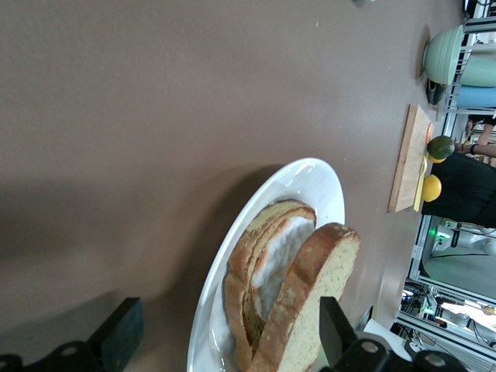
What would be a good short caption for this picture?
Bread slices on a tabletop

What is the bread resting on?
The bread is on a white plate.

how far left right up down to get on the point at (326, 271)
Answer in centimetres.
Right: 6.3 cm, up: 0.2 cm.

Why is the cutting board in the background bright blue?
It isn't blue; the cutting board is a light wood colour.

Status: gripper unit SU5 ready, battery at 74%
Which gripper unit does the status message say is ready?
The status message says unit SU5 is ready.

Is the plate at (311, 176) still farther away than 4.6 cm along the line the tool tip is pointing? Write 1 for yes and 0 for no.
1

